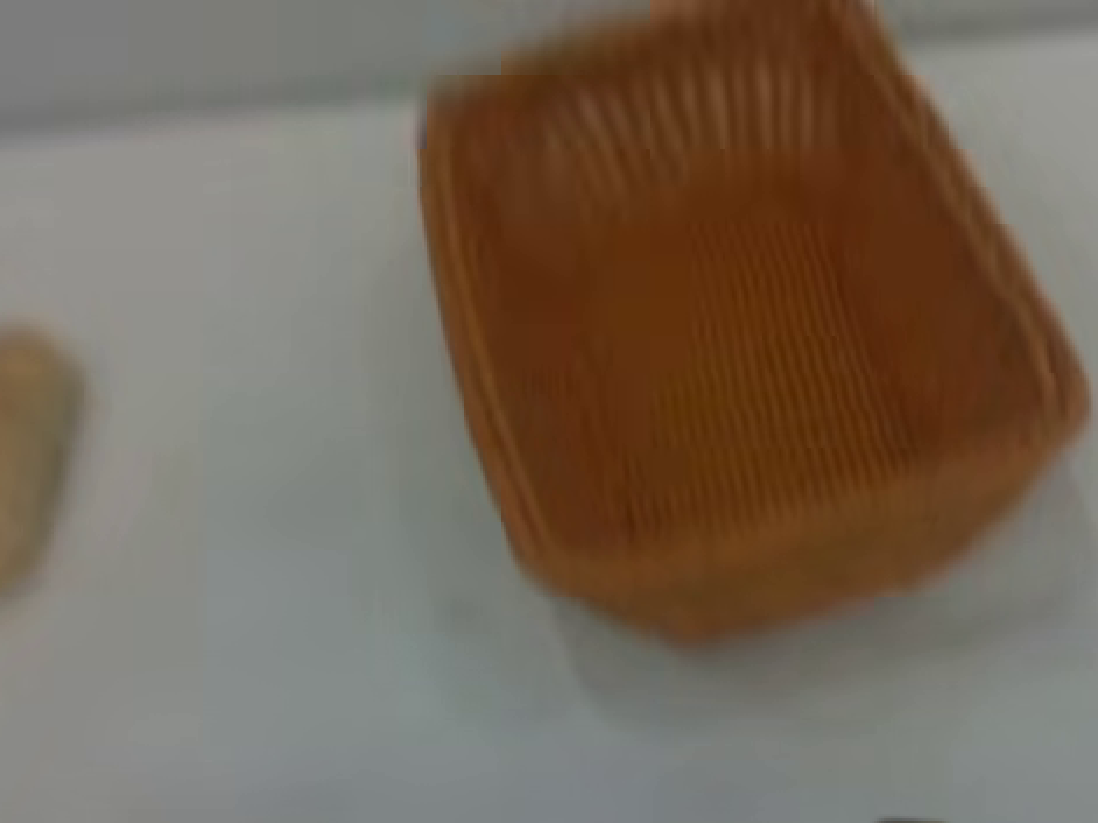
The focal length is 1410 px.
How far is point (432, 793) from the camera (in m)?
0.522
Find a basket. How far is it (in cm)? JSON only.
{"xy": [768, 367], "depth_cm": 58.8}
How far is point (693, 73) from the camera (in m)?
0.600
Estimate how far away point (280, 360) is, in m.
0.664
